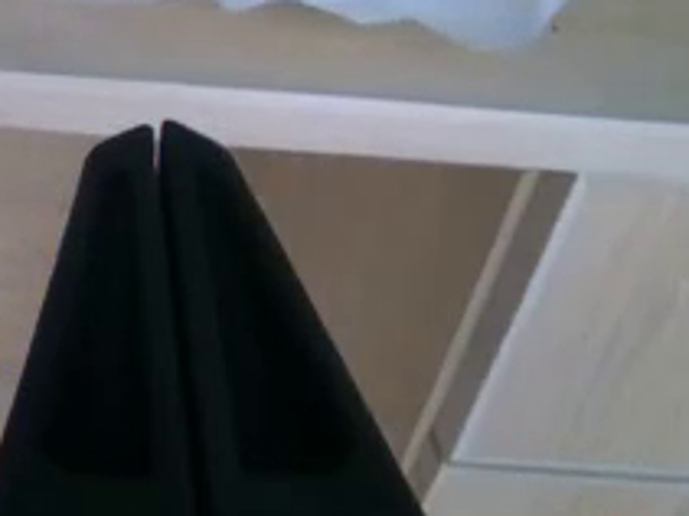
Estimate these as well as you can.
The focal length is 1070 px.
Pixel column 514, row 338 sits 0.381 m from the camera.
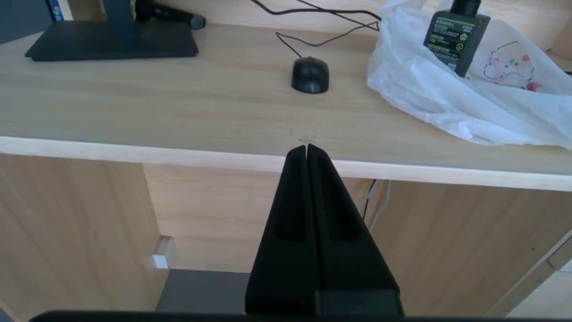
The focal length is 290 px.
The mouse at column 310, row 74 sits 0.403 m from the camera.
